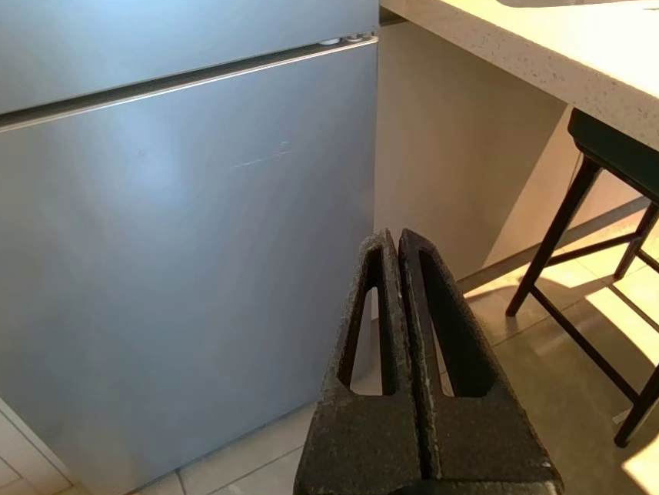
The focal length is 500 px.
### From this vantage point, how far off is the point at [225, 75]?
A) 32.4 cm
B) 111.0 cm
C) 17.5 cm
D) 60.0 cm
D)

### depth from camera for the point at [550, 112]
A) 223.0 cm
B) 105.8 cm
B)

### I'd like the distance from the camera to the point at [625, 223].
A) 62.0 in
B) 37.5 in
A)

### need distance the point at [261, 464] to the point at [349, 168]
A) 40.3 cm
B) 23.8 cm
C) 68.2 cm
C)

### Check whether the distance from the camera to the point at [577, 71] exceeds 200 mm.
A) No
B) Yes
B)

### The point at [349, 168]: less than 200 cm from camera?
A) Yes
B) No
A)

